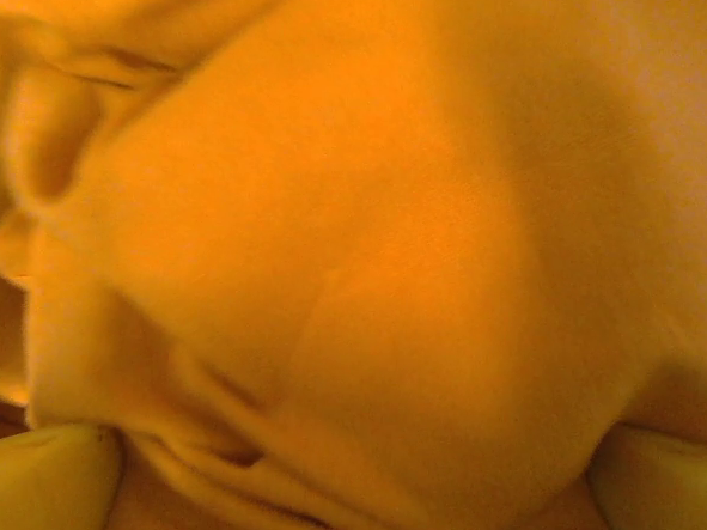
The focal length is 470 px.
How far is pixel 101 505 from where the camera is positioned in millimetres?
88

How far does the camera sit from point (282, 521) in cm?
7.9

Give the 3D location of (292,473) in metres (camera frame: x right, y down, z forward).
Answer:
(-0.010, 0.035, 0.078)

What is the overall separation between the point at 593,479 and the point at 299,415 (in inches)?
2.44

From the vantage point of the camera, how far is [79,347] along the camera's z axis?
0.270ft

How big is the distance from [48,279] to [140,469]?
4.0 centimetres

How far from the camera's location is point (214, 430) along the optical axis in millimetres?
81

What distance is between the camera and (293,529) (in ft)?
0.26

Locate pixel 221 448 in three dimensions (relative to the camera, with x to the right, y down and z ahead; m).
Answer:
(-0.023, 0.032, 0.081)

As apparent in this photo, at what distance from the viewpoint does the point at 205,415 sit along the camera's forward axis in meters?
0.08

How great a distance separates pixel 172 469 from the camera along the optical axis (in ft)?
0.27

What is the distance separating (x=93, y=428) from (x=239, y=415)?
0.03 metres

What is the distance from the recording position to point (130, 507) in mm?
86

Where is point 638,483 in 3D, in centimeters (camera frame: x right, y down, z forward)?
(5.0, 3.8, 8.0)

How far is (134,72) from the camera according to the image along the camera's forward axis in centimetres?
8.8

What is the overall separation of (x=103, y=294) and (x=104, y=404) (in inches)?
0.77
